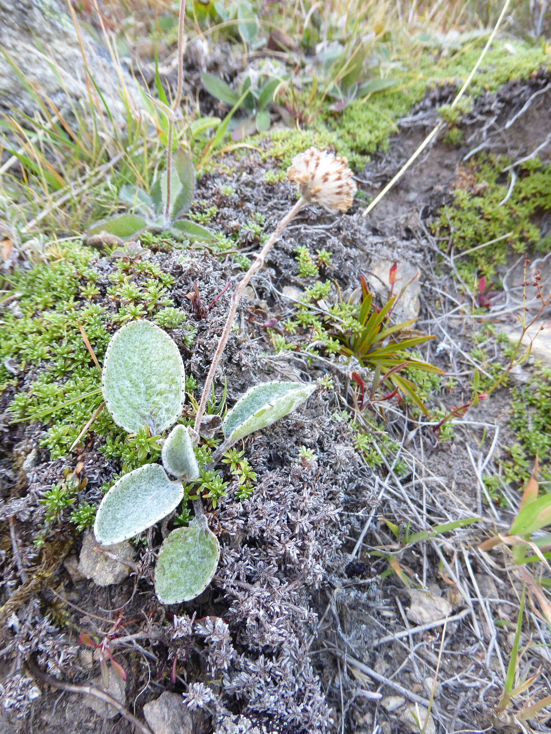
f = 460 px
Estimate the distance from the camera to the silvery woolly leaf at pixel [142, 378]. The camera is 0.120 metres from the silvery woolly leaf at pixel [142, 378].
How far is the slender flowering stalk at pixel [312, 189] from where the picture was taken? Its depth is about 0.102 metres.
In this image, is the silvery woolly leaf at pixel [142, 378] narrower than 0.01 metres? No.
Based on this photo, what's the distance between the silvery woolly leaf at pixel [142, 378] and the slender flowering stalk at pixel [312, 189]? About 0.063 metres apart.
